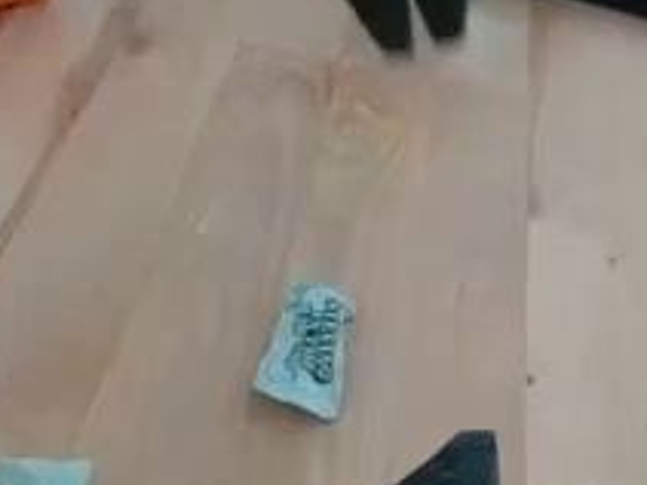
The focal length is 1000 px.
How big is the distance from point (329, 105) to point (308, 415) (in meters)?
0.172

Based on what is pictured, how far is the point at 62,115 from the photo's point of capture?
422mm

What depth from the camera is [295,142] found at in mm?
434

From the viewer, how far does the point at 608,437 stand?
1.118ft

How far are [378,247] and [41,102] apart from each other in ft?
0.484

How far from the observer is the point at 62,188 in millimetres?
391

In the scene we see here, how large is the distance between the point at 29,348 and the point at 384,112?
198 millimetres

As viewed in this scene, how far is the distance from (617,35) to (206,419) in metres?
0.354

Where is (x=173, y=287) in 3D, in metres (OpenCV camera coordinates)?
(-0.051, 0.016, 0.363)

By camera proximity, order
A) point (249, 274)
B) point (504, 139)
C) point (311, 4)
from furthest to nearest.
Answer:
point (311, 4), point (504, 139), point (249, 274)

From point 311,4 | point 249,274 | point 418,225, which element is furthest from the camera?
point 311,4

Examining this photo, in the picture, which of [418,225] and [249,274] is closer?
[249,274]

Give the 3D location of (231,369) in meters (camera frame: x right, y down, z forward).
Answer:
(-0.029, 0.043, 0.340)

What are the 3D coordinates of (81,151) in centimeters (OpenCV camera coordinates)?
(-9.0, -3.4, 40.8)

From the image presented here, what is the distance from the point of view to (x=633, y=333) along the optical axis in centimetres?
38.0

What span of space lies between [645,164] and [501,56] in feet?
0.319

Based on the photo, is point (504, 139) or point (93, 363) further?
point (504, 139)

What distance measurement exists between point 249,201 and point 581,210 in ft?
0.476

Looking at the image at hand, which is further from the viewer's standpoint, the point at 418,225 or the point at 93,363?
the point at 418,225

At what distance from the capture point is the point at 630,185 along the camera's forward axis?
0.452 meters

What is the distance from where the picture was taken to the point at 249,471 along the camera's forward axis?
1.022 ft

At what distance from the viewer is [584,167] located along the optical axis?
1.496 ft

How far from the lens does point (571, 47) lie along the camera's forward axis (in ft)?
1.749
